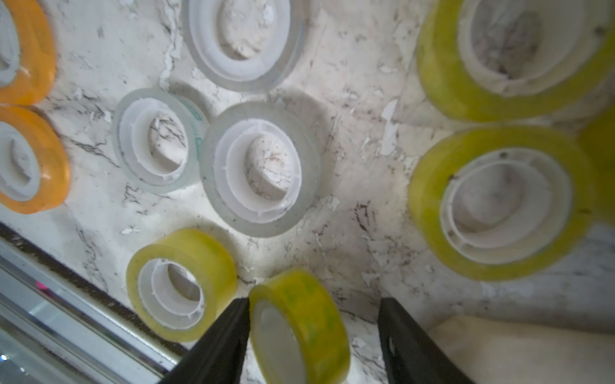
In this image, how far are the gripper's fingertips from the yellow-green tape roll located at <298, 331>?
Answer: My estimate: 22 mm.
